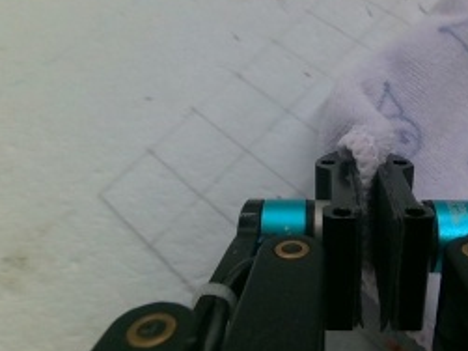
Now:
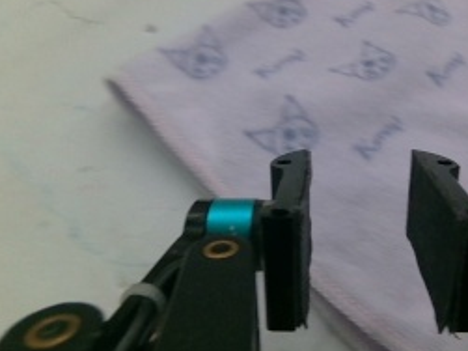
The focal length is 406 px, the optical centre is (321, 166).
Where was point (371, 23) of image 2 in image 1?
out of view
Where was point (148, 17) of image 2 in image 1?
out of view
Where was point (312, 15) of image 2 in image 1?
out of view
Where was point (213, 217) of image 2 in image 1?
on the gripper
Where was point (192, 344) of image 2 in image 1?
on the gripper
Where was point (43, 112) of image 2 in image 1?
out of view
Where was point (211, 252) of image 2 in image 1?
on the gripper
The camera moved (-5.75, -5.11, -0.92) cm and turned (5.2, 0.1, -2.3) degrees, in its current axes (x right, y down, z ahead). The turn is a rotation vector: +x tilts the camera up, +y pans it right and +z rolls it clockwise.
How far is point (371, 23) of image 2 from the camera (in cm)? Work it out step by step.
In image 1: out of view, so can't triangulate
Estimated depth ≈ 22.3 cm
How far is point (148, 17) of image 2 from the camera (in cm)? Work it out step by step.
In image 1: out of view, so can't triangulate
Estimated depth ≈ 22.2 cm
